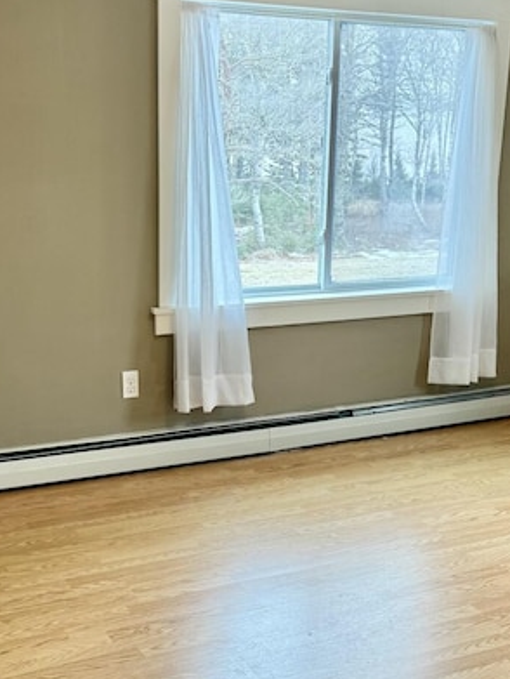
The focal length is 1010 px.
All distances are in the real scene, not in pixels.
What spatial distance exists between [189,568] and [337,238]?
1803mm

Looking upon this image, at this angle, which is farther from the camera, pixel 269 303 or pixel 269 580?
pixel 269 303

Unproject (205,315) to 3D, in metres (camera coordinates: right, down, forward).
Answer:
(-0.20, -0.09, 4.18)

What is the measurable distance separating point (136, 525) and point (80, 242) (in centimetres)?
113

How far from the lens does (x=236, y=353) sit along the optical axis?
4.30 meters

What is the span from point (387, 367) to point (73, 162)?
1.75 metres

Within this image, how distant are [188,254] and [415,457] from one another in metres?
1.37

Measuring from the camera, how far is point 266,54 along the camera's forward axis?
4279mm

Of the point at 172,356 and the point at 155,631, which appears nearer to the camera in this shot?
the point at 155,631

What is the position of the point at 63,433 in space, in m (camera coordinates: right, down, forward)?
(-0.78, 0.39, 4.15)

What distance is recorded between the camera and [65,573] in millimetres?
3341

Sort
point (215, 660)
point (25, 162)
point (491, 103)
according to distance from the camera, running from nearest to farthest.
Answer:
point (215, 660)
point (25, 162)
point (491, 103)

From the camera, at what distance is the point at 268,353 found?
4506 mm

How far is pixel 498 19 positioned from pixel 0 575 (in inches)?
126

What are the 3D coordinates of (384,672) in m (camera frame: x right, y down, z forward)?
(0.36, 0.94, 2.77)

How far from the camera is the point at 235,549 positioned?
354 centimetres

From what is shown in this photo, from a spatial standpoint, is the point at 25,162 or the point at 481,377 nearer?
the point at 25,162

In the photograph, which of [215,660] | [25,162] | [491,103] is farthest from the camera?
[491,103]

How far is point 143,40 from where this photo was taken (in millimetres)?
3992

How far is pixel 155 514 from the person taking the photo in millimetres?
3838

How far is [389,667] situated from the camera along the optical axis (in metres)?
2.80

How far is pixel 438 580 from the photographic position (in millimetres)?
3323

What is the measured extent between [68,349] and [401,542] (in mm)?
1528
